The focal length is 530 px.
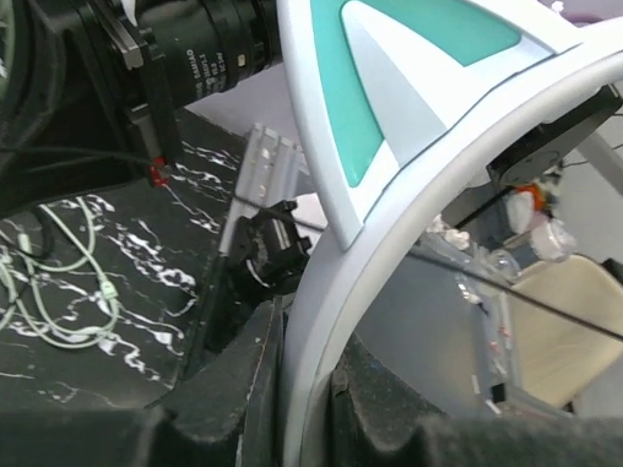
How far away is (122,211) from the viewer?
0.621 m

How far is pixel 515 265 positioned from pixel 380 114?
0.906 meters

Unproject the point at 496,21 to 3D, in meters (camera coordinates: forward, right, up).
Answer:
(0.088, 0.030, 0.035)

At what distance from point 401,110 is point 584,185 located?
2703mm

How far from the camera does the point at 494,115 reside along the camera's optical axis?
0.283 ft

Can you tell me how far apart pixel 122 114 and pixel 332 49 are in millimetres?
174

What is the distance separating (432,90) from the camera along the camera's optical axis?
88 millimetres

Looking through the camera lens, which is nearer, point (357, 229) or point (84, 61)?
point (357, 229)

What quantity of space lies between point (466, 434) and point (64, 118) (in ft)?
0.784

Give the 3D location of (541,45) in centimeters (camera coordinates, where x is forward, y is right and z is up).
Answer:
(8.8, 3.8, 3.1)

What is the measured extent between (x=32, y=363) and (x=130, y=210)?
21.2 cm

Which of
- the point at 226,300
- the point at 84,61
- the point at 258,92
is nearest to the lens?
the point at 84,61

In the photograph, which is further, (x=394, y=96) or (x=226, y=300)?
(x=226, y=300)

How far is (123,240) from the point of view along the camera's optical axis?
602mm

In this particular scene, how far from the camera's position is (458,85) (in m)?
0.088

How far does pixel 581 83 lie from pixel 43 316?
1.740ft

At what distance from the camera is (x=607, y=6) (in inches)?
24.60

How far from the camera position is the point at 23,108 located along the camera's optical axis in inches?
9.26

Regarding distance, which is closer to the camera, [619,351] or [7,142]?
[7,142]

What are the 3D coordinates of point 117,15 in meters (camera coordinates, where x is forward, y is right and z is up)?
(0.208, -0.076, 0.085)

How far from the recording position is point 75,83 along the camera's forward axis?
0.720ft

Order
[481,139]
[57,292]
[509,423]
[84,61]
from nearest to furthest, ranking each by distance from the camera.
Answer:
[509,423], [481,139], [84,61], [57,292]

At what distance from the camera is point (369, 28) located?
8.7 cm
